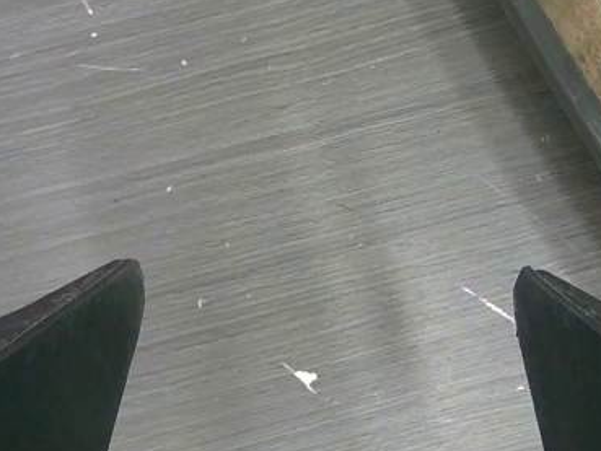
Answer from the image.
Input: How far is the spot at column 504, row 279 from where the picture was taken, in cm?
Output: around 33.7 cm
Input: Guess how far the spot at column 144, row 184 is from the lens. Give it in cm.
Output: around 35.7 cm
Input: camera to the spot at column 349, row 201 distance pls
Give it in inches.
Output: around 13.7 in
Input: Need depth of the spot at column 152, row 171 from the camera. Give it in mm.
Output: around 357 mm
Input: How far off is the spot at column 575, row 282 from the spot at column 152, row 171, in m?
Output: around 0.239 m
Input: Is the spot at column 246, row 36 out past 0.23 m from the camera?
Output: yep
